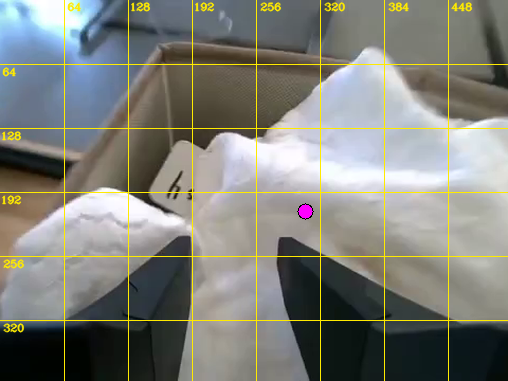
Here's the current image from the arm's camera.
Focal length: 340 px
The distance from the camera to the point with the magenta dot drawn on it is 0.132 metres.
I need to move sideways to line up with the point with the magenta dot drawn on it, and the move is 0.028 metres right.
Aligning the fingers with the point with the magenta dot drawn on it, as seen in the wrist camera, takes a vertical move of 0.002 metres up.
